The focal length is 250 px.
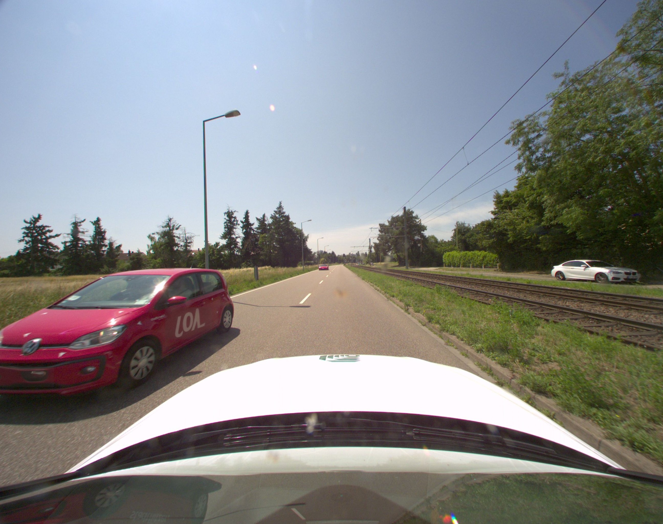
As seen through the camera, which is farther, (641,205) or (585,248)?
(585,248)

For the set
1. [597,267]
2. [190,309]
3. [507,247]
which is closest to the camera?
[190,309]

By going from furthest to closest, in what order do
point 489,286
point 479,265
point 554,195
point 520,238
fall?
point 479,265 > point 520,238 > point 554,195 > point 489,286

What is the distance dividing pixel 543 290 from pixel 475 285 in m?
3.44

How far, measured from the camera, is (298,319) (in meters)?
6.84

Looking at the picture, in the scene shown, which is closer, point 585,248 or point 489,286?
point 489,286

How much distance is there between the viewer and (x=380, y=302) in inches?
367

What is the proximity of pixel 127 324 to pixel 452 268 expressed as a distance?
45.1m

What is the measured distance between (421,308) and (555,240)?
875 inches

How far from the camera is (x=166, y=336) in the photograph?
368 centimetres

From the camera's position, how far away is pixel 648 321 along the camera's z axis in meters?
5.68

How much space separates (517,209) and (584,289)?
689 inches

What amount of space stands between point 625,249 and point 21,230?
5375 inches

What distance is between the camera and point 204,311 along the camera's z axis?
183 inches

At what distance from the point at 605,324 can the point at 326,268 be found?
153ft

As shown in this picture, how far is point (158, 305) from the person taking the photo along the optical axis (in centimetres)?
396

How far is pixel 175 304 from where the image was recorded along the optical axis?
4.02 metres

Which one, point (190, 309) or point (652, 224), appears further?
point (652, 224)

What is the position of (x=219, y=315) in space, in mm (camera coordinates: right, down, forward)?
(-2451, 1124, 5191)

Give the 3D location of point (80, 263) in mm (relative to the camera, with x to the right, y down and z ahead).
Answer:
(-81817, 1028, 79425)

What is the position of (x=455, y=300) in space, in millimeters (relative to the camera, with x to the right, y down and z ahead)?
(3438, 1143, 7135)

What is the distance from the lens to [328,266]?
176 ft

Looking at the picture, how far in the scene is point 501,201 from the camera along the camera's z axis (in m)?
27.9
